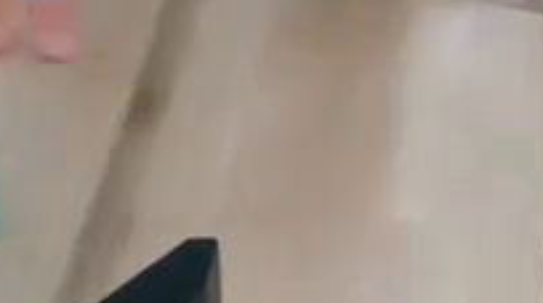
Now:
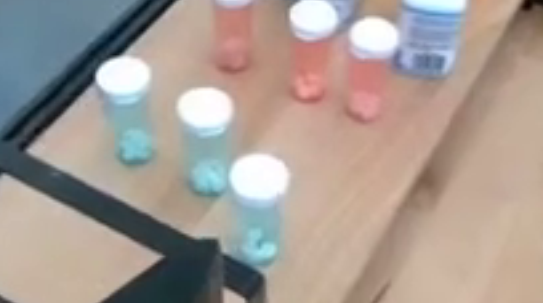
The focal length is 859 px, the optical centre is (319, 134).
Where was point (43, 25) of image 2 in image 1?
out of view
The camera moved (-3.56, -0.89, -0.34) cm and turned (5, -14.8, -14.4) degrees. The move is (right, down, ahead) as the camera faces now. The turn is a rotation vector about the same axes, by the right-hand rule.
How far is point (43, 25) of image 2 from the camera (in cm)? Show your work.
In image 1: out of view, so can't triangulate
Depth ≈ 182.9 cm
